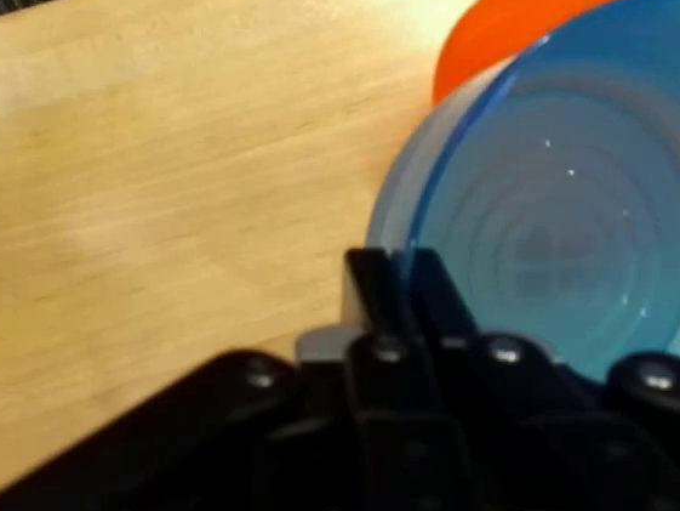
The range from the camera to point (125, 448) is 10.1 cm.
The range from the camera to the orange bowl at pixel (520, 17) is 38.9 cm.
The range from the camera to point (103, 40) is 39.7 cm.
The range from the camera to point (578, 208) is 21.7 cm.
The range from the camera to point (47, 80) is 39.1 cm.
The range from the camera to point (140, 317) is 37.1 cm.
